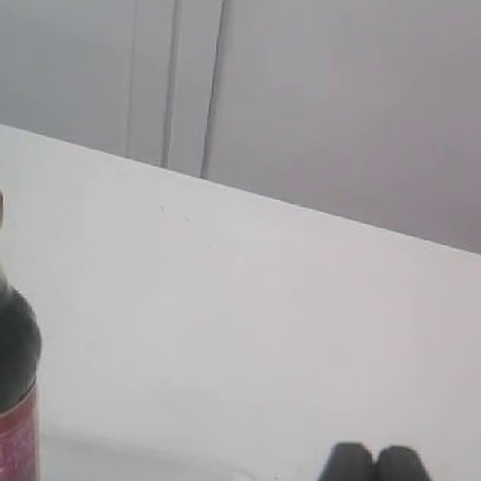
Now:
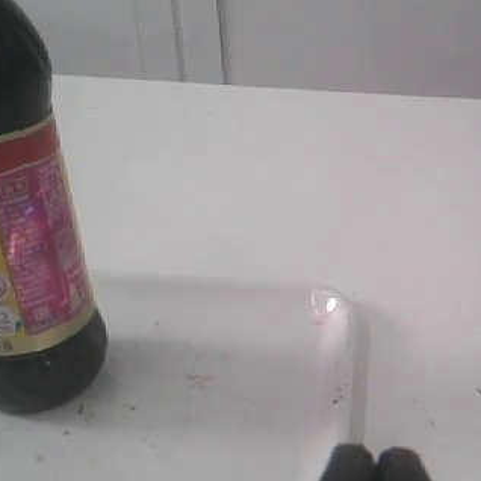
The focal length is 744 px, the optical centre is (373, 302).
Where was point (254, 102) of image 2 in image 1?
[226, 202]
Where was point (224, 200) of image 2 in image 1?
[177, 336]
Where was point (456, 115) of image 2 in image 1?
[408, 257]
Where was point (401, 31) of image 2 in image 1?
[383, 106]
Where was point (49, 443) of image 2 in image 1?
out of view
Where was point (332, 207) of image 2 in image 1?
[274, 363]
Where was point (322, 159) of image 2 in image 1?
[277, 295]
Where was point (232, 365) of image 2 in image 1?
out of view
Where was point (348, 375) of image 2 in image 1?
out of view
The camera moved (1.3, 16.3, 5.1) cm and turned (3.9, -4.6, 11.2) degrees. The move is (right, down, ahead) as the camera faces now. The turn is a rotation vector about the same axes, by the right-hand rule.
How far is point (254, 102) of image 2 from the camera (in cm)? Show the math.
Same point in image 1: (226, 202)
Lens distortion: small
Without the rotation = (226, 202) rotated by (-3.9, 4.6, -11.2) degrees = (276, 278)
Parallax in y = 278 − 102 = 176 px
Pixels from centre = 278 − 302 = -24 px
Depth = (focal length × move down − pixels from centre × move ahead) ÷ parallax = (744 × 16.3 − (-24) × 5.1) ÷ 176 = (12127.2 − (-122.4)) ÷ 176 = 12249.6 ÷ 176 = 69.6 cm
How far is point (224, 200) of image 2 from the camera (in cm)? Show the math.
Same point in image 1: (177, 336)
Lens distortion: small
Without the rotation = (177, 336) rotated by (-3.9, 4.6, -11.2) degrees = (253, 417)
Parallax in y = 417 − 200 = 217 px
Pixels from centre = 417 − 302 = 115 px
Depth = (focal length × move down − pixels from centre × move ahead) ÷ parallax = (744 × 16.3 − 115 × 5.1) ÷ 217 = (12127.2 − 586.5) ÷ 217 = 11540.7 ÷ 217 = 53.2 cm
